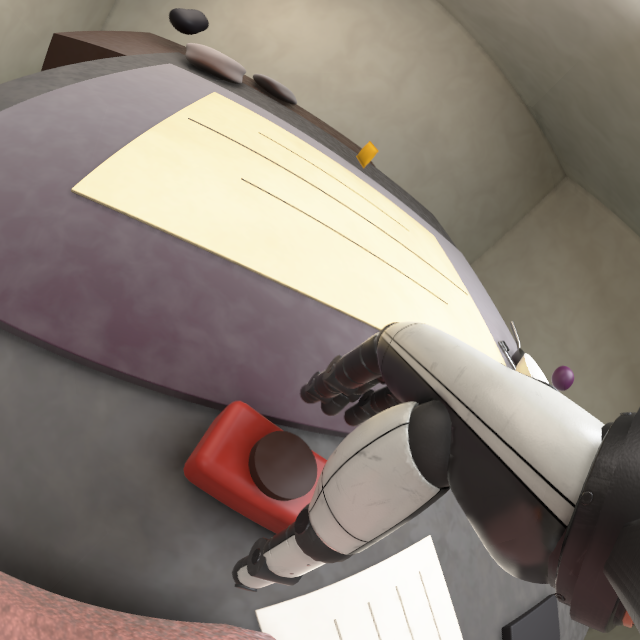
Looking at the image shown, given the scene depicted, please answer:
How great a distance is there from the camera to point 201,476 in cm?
21.7

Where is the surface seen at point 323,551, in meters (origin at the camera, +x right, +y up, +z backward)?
(0.001, -0.095, -0.105)

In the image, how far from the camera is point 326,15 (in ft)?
6.557

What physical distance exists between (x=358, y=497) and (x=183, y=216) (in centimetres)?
44.8

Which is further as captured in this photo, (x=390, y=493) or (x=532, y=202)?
(x=532, y=202)

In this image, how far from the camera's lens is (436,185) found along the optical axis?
350.1 cm

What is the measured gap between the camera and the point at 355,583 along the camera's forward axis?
0.843 ft

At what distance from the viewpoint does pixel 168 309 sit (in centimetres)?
32.2

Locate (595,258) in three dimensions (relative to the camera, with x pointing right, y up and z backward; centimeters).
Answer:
(335.6, 74.9, -275.3)

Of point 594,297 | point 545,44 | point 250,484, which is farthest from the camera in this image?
point 594,297

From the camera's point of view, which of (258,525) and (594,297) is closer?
(258,525)

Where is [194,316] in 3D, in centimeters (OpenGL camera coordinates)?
(-14.3, 0.4, -34.1)

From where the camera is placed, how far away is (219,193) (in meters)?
0.523

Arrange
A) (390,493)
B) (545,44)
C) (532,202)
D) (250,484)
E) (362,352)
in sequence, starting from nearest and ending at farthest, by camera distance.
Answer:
(390,493) < (362,352) < (250,484) < (545,44) < (532,202)

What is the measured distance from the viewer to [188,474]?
0.228 meters

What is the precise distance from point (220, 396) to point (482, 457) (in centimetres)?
27.4

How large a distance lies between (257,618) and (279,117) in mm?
1771

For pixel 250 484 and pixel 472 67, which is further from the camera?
pixel 472 67

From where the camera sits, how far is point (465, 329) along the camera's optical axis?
92.7 cm

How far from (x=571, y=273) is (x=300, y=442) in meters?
4.235

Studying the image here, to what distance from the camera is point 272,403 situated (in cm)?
33.6

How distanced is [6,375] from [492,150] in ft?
14.365

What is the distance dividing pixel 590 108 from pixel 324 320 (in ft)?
9.979
